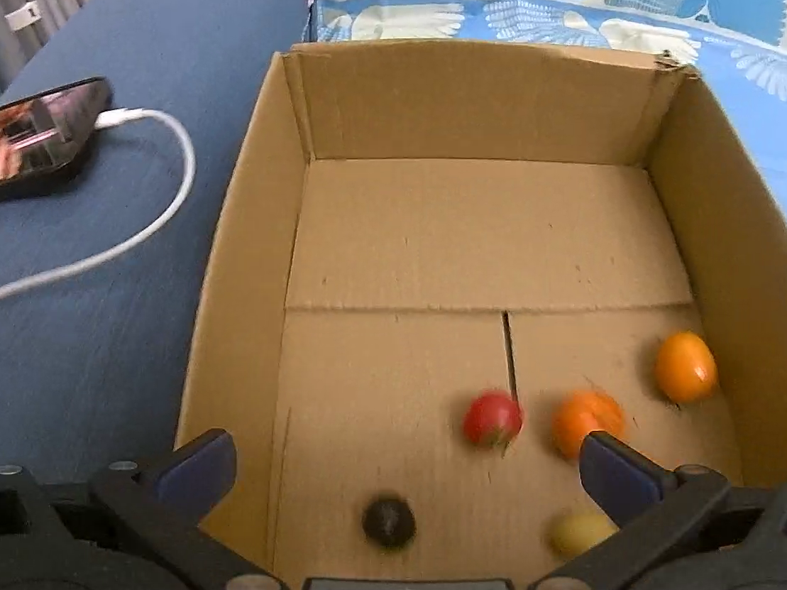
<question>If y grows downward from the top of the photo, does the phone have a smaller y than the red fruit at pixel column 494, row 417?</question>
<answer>yes</answer>
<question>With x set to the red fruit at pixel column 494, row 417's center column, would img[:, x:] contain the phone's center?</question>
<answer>no</answer>
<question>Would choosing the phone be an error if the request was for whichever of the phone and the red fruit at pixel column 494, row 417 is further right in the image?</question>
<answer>yes</answer>
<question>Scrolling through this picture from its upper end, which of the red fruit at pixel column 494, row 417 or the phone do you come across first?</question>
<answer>the phone</answer>
